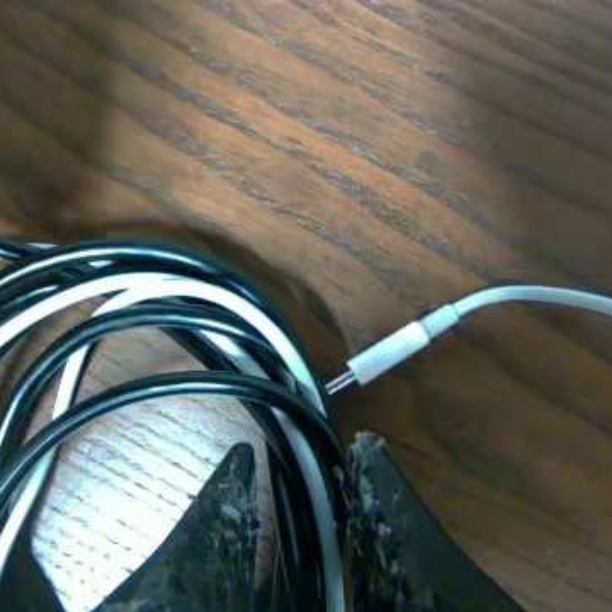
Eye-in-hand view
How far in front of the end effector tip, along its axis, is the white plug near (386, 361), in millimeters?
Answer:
30
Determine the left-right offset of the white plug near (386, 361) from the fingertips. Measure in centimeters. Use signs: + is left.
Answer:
-2.0
